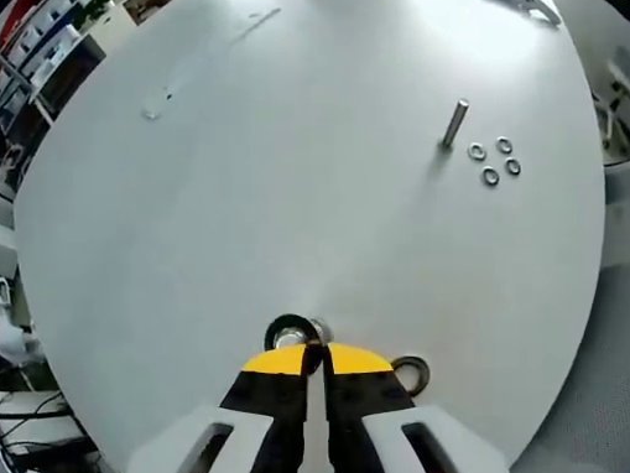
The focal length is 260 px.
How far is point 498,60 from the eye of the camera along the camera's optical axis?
0.784ft

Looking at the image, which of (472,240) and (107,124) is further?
(107,124)

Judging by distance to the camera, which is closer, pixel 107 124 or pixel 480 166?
pixel 480 166

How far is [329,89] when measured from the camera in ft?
0.822

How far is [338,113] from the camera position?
23.9cm

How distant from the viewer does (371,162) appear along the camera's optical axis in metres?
0.219

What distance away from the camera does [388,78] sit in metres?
0.246

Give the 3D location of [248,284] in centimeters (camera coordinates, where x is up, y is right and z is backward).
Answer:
(-3.9, -5.4, -20.6)

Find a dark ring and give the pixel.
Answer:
(292,332)

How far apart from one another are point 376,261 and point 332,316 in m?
0.053

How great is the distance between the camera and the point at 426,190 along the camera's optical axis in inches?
8.07

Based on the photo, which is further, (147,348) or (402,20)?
(402,20)

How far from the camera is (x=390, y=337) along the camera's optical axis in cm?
17.9

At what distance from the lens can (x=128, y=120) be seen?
306mm

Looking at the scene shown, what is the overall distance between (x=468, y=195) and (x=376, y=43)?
23.1 cm

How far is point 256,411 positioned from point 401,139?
233 millimetres

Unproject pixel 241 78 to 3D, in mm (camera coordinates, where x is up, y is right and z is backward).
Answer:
(199, -92, -279)

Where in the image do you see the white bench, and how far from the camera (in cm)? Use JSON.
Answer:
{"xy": [270, 173], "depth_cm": 23.1}

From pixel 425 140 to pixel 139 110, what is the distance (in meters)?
0.402
